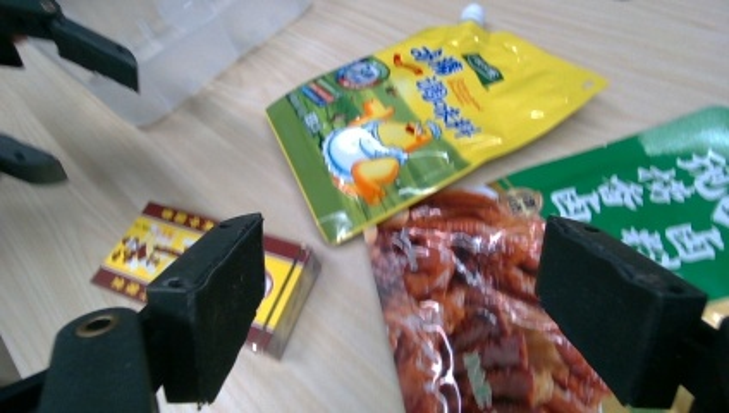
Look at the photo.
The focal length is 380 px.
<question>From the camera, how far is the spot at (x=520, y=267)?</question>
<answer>19.5 cm</answer>
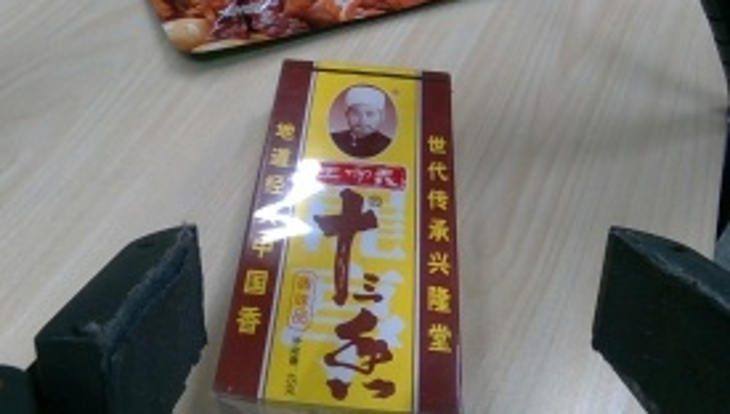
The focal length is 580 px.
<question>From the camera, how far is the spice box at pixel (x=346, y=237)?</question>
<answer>15.8 cm</answer>
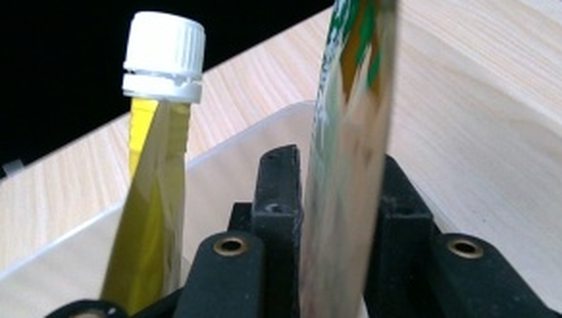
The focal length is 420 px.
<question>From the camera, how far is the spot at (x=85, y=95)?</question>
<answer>83.9 cm</answer>
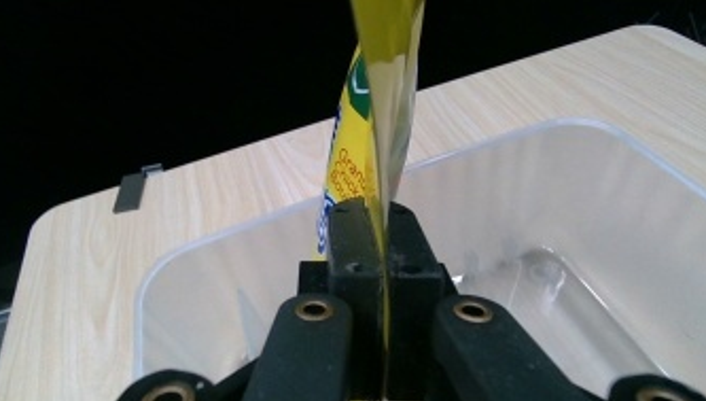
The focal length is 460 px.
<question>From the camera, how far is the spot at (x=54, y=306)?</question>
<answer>30.8 cm</answer>
